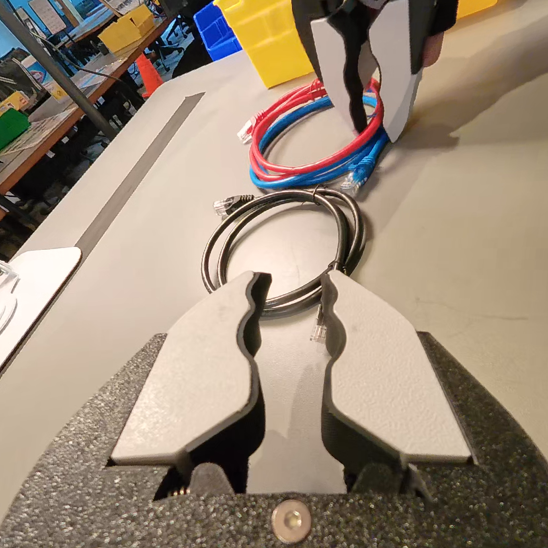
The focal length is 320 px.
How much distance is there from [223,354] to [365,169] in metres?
0.210

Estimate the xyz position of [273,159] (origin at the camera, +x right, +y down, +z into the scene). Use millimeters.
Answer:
(1, -114, 341)

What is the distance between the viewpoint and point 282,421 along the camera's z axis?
0.550 feet

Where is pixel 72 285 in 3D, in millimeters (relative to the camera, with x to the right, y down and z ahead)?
(-214, 15, 363)

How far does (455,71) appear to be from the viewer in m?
0.295

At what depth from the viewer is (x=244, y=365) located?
8.1 centimetres

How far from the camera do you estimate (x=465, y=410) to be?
0.217 feet

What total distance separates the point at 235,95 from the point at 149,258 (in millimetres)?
306

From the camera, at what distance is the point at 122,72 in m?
1.909

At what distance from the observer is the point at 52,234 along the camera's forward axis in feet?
1.574

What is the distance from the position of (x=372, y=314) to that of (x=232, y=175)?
295 mm

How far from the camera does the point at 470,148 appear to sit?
229mm

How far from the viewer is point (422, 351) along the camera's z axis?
8.3cm

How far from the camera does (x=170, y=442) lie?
0.207ft

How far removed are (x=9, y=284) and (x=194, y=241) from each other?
0.276 metres

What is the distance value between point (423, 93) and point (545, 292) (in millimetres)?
224

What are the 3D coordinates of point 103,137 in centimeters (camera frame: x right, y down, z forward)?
(-187.6, -148.6, 389.5)
